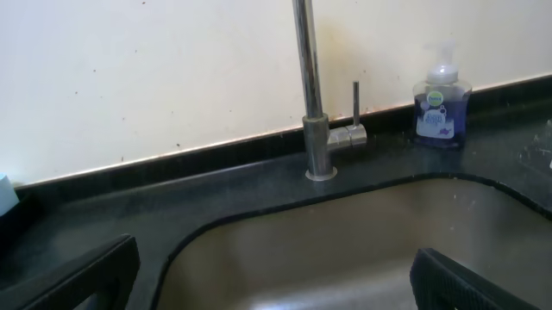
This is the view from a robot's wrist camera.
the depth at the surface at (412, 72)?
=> roughly 51 cm
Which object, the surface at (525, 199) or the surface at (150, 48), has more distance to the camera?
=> the surface at (150, 48)
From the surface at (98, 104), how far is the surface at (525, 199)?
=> roughly 61 cm
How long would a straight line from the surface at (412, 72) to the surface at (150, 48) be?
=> roughly 44 cm
